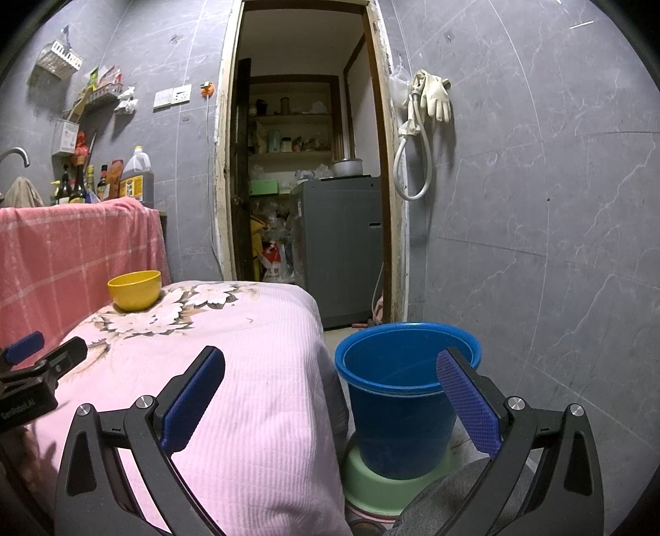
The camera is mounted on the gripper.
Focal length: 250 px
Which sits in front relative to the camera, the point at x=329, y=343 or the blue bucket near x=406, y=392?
the blue bucket near x=406, y=392

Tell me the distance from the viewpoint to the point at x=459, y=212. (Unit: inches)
approx. 32 in

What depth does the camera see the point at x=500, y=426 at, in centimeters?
approx. 5 cm

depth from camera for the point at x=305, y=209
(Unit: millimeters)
approx. 1283 mm

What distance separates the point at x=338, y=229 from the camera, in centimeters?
approx. 135 cm

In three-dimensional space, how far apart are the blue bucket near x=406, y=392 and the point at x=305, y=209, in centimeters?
approx. 112 cm

